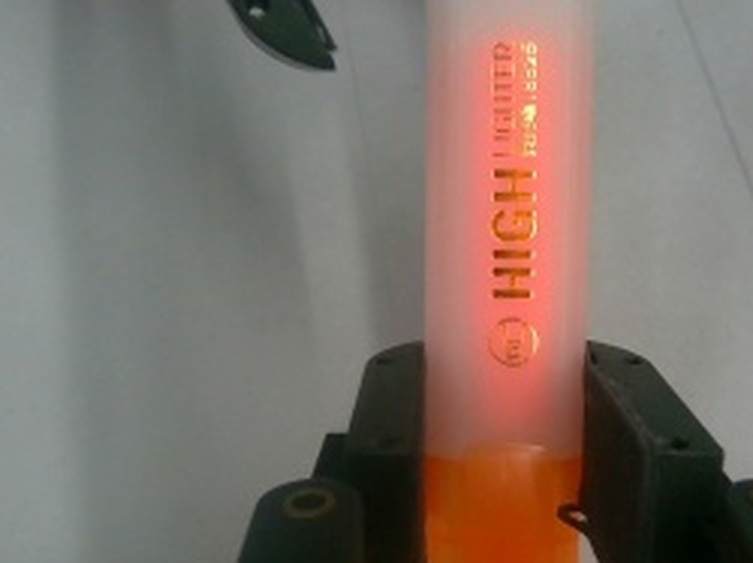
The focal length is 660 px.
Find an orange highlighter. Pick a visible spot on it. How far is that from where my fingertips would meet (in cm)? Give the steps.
Where the fingertips would meet: pixel (496, 398), depth ≈ 11.2 cm
Orange highlighter: pixel (510, 46), depth ≈ 7.8 cm
Forward = object depth − fingertip depth = 7.8 − 11.2 = -3.4 cm
Right of the fingertips ≈ -0.1 cm
Down from the fingertips ≈ -4.4 cm
Distance = √(forward² + right² + down²) = √((-3.4)² + (-0.1)² + (-4.4)²) = 5.6 cm
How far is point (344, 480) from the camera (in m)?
0.073
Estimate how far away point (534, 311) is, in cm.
8.0
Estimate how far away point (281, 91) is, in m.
0.176
